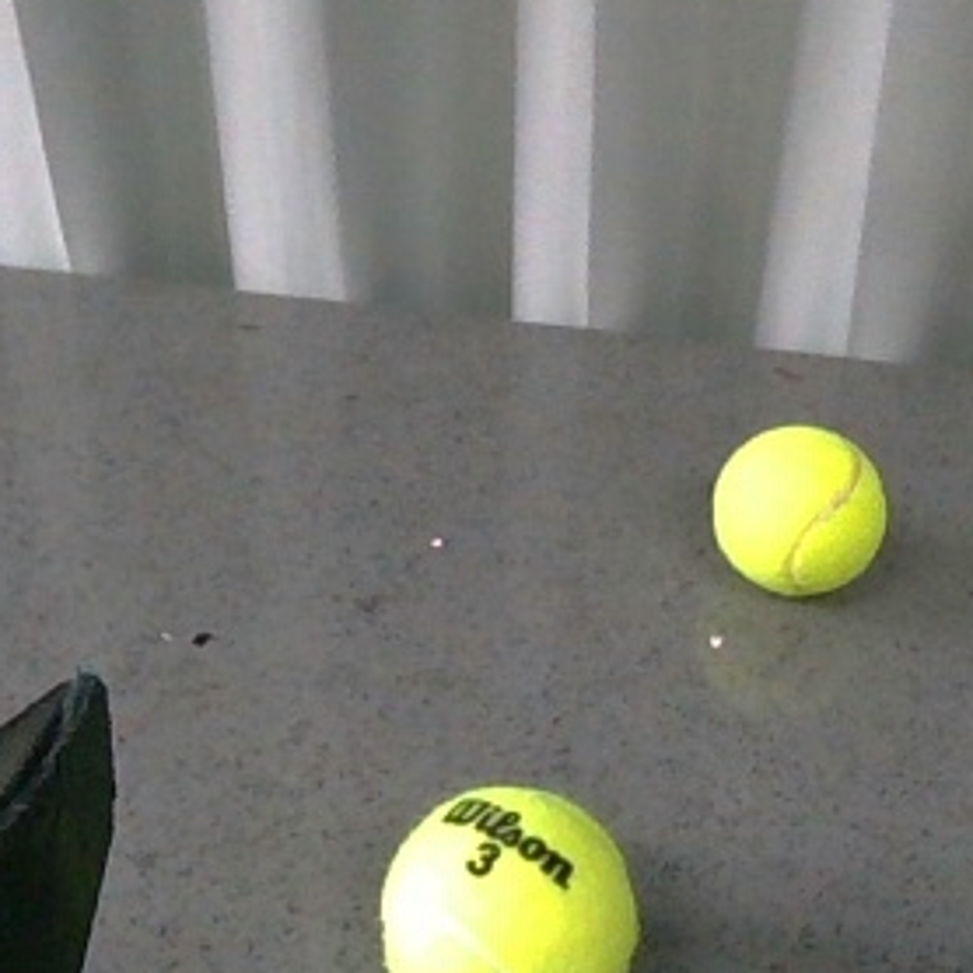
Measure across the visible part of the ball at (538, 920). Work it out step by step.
True span ≈ 6.6 cm
Endpoints: (383, 920), (638, 920)
Span in the image = 638 − 383 = 255 px
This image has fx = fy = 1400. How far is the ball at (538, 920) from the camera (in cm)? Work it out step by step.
Distance = focal length × true span ÷ span in the image = 1400 × 6.6 ÷ 255 = 36.2 cm
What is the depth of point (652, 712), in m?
0.50
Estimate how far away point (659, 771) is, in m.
0.47
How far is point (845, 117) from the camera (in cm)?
66.7
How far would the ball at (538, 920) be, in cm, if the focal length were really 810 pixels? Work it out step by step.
Distance = focal length × true span ÷ span in the image = 810 × 6.6 ÷ 255 = 21.0 cm
